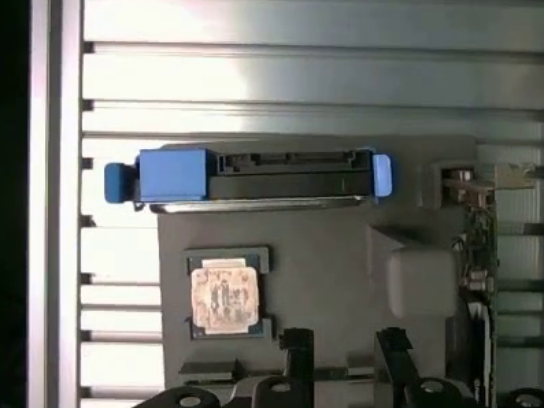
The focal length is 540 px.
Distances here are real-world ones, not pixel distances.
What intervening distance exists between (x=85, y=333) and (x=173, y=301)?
69 millimetres

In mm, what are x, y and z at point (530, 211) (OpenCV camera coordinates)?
(178, 5, 359)

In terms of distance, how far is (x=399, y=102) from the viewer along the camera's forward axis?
361mm

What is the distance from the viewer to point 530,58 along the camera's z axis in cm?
35.4

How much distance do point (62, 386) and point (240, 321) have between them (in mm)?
137

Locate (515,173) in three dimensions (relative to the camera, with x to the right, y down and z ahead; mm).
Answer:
(111, -14, 237)

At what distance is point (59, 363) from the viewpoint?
38.4 centimetres

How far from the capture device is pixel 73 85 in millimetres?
374

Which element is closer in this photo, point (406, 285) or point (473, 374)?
point (406, 285)

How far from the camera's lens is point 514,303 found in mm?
363

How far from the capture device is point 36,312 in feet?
1.254

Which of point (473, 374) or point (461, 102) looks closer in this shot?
point (473, 374)

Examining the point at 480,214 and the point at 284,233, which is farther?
the point at 284,233

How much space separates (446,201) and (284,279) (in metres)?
0.118

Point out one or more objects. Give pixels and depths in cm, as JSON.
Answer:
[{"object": "hard drive", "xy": [256, 173], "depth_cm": 21.6}]

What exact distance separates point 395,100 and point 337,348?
0.172 meters

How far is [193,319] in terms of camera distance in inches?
14.00

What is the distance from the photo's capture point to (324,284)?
362mm
